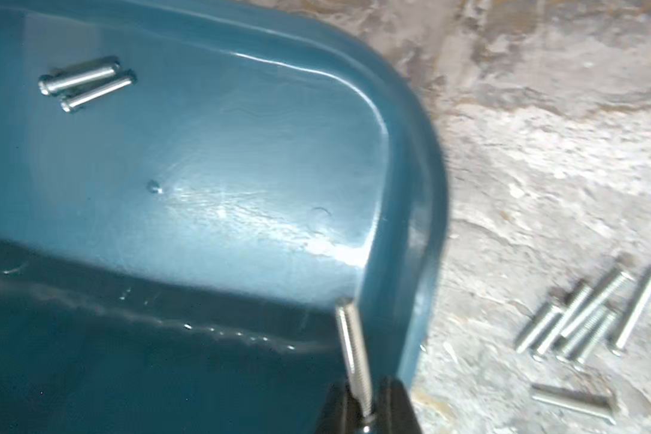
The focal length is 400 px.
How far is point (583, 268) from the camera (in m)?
0.188
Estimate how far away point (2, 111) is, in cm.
17.6
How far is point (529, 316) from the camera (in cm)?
19.7
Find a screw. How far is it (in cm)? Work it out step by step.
Position in the image: (51, 83)
Opposite edges: (39, 87), (119, 70)
Apparent size = sqrt((119 - 39)^2 + (87 - 70)^2) = 82 px
Physical size ≈ 3.5 cm
Distance from the camera = focal length * physical size / apparent size = 400 * 3.5 / 82 = 17.1 cm
